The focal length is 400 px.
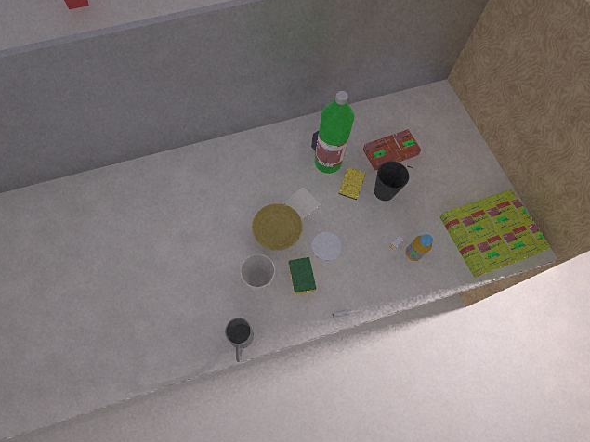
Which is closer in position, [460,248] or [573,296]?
[460,248]

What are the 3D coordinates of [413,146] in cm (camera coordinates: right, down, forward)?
(37.2, -23.7, 129.1)

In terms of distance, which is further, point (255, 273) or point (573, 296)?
point (573, 296)

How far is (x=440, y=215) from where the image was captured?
1.222 meters

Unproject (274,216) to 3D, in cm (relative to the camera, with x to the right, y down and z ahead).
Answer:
(-6.2, -1.2, 120.6)

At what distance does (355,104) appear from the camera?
1390 millimetres

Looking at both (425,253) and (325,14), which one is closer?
(325,14)

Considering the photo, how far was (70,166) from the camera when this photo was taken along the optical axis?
3.957 feet

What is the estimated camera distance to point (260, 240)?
1163 mm

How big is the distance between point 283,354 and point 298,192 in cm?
76.9

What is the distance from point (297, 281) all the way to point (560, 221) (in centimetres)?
74.3

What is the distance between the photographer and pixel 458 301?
1786 millimetres

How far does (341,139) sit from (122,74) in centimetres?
58.7

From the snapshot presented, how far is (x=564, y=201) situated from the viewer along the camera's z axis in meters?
1.111

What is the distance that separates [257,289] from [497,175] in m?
0.839

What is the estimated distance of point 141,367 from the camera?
1.031m

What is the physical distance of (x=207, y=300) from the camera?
1.106 meters
